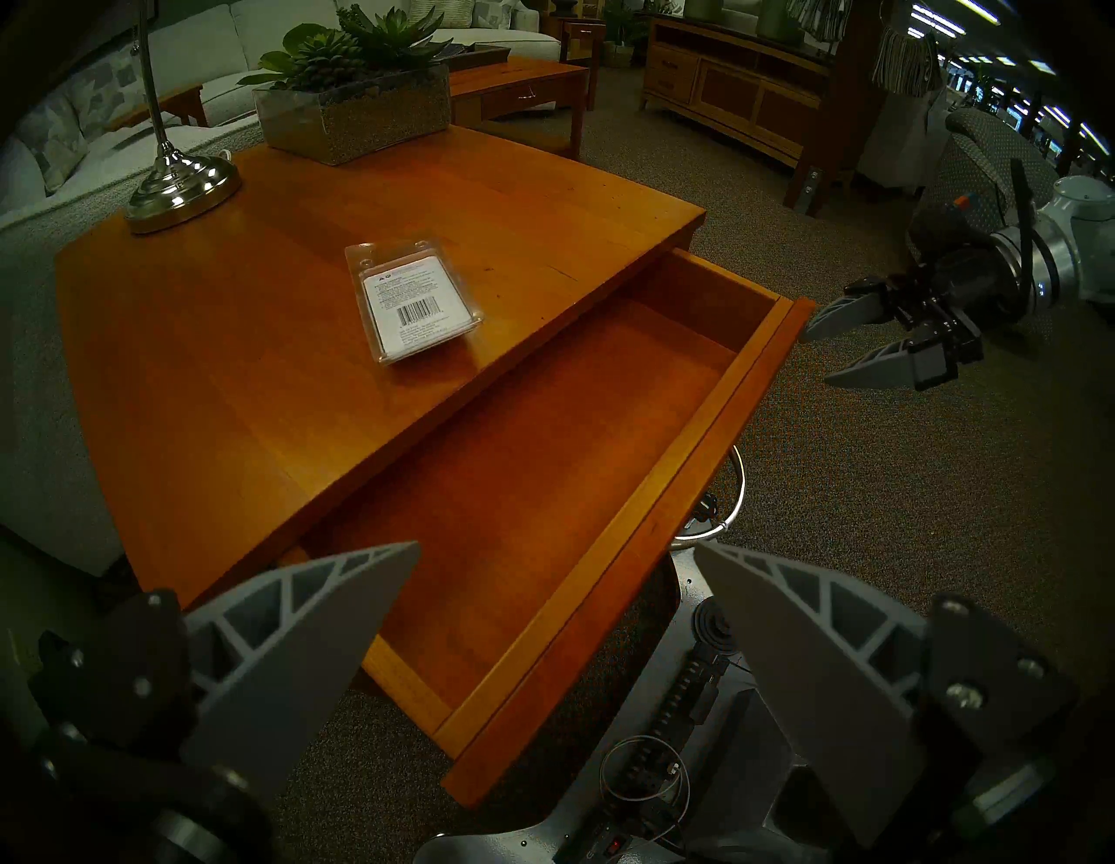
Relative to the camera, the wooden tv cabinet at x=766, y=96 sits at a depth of 204.7 cm.
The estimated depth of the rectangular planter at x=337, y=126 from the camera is 43.4 cm.
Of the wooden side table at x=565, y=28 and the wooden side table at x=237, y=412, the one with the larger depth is the wooden side table at x=565, y=28.
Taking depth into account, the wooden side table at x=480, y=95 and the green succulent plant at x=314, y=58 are 124.9 cm apart.
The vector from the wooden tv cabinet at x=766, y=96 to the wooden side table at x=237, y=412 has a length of 296.7 cm.
